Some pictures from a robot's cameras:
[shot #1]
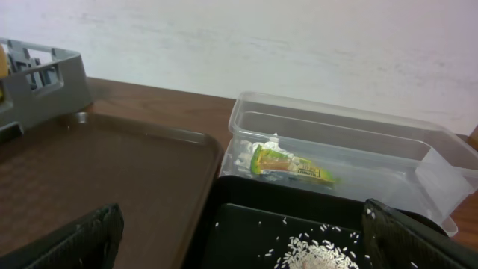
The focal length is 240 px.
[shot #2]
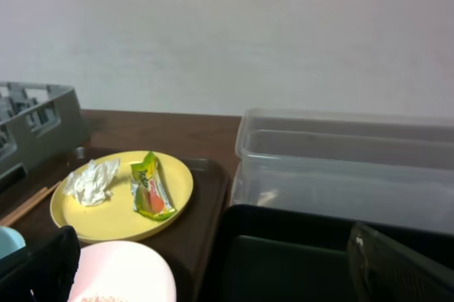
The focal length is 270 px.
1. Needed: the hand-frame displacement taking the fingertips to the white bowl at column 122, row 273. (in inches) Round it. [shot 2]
Your fingertips get to the white bowl at column 122, row 273 if you move the hand 3 inches to the left, 5 inches down and 4 inches forward.
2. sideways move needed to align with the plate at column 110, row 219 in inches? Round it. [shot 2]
To line the gripper up with the plate at column 110, row 219, it needs to move 5 inches to the left.
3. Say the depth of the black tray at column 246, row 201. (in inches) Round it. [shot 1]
Measured from the camera, the black tray at column 246, row 201 is 12 inches away.
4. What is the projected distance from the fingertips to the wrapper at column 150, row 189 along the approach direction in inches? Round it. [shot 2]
The approach depth from the fingertips to the wrapper at column 150, row 189 is about 10 inches.
